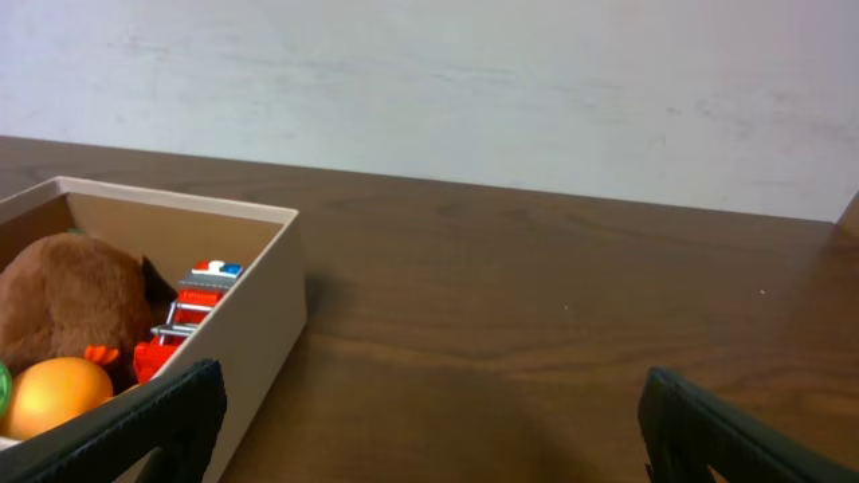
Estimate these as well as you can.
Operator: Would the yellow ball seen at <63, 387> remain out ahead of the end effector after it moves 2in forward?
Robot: yes
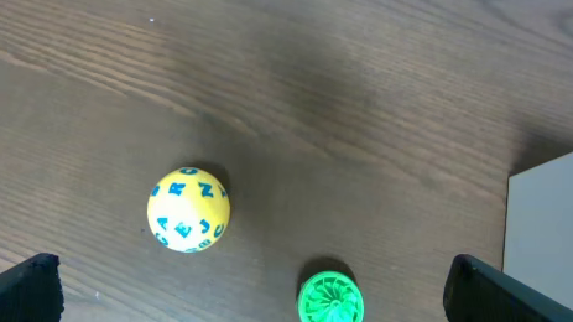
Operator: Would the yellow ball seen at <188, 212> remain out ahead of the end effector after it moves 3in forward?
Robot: yes
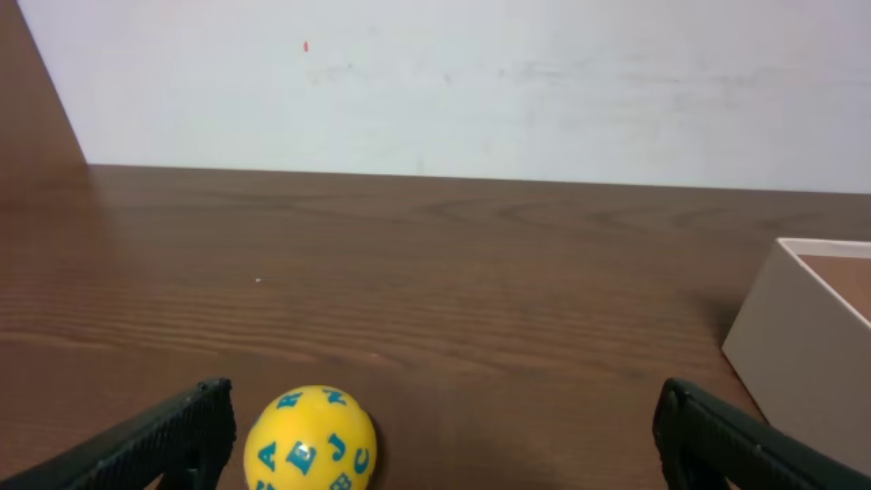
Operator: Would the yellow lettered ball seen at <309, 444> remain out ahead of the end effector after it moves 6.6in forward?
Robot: no
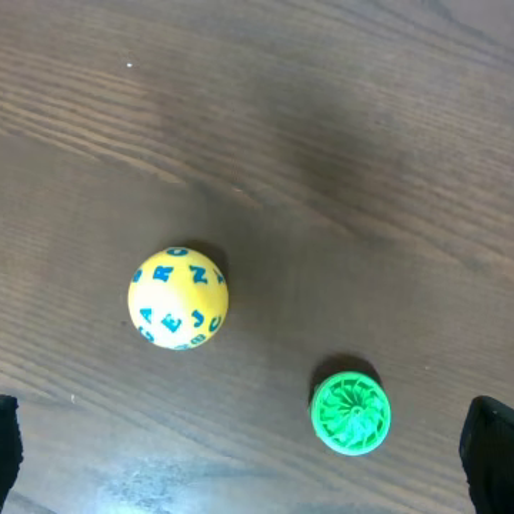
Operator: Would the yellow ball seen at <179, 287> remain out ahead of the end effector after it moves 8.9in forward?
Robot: no
